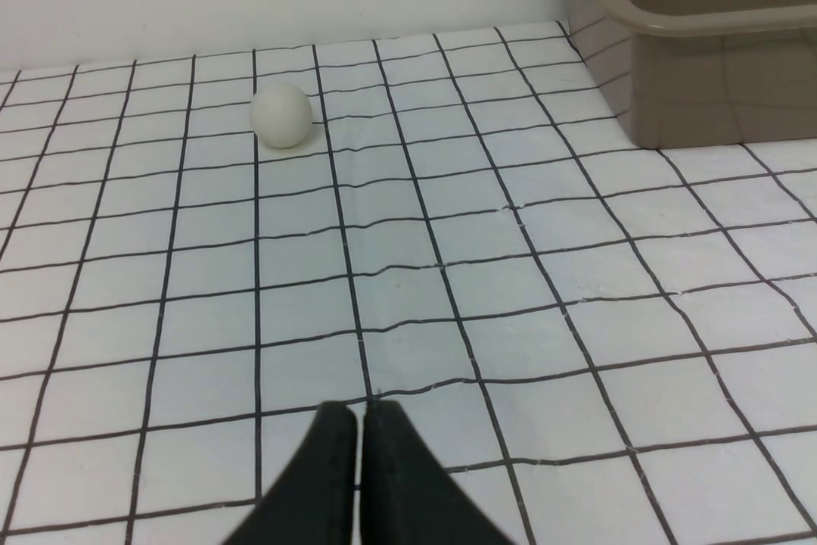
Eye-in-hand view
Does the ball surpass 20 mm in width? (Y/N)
Y.
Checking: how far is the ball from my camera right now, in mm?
~423 mm.
